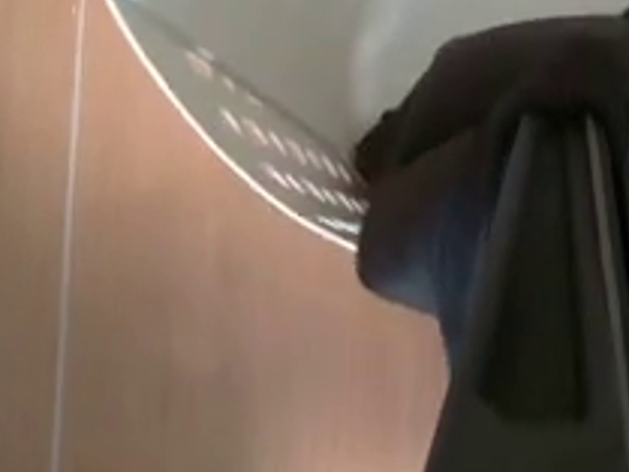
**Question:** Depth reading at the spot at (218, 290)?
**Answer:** approximately 30.2 inches

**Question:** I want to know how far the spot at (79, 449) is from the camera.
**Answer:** approximately 30.4 inches

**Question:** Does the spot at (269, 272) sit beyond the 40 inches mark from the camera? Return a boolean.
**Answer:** false

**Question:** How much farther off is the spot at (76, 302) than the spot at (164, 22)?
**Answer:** approximately 13.2 inches

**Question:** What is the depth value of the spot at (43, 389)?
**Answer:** approximately 30.9 inches

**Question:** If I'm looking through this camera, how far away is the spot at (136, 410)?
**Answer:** approximately 30.2 inches

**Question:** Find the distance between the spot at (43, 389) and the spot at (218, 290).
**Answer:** approximately 5.6 inches

